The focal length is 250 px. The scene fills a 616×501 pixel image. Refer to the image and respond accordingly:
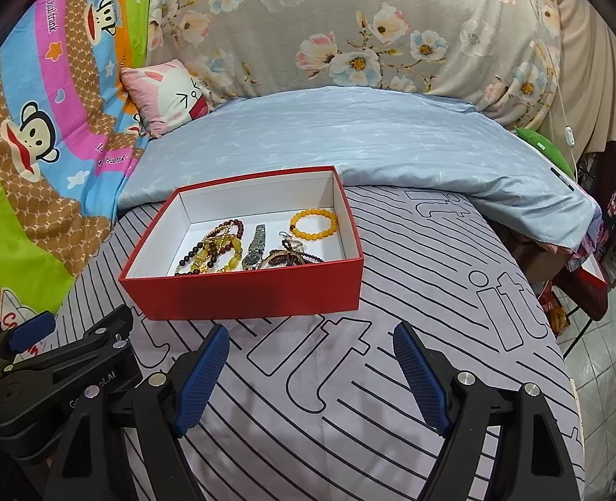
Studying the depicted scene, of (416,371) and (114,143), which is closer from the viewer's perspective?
(416,371)

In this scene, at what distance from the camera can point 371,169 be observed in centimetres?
38.2

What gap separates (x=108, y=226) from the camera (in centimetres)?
39.8

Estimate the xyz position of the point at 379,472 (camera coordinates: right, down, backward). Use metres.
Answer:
(0.050, 0.155, -0.122)

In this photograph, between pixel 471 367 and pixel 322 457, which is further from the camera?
pixel 471 367

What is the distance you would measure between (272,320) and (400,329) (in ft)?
0.498

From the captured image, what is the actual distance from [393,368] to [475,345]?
84 mm

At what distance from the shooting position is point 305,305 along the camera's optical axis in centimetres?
22.1

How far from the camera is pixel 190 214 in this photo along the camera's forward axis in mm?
357

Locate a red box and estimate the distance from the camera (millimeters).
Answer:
(244, 292), 204 millimeters

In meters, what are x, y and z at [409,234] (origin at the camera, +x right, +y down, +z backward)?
(0.128, -0.021, -0.305)

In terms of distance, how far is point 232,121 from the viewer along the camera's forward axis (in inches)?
28.26

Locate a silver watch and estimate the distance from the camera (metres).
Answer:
(255, 247), 0.302 metres

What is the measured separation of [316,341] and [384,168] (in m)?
0.296

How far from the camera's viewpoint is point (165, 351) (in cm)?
20.7

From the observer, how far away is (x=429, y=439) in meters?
0.134

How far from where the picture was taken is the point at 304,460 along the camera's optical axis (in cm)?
13.6

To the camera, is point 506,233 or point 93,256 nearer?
point 93,256

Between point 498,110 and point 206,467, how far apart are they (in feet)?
4.557

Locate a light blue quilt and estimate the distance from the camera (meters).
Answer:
(351, 138), 0.506 meters

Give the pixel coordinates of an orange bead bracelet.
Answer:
(314,224)
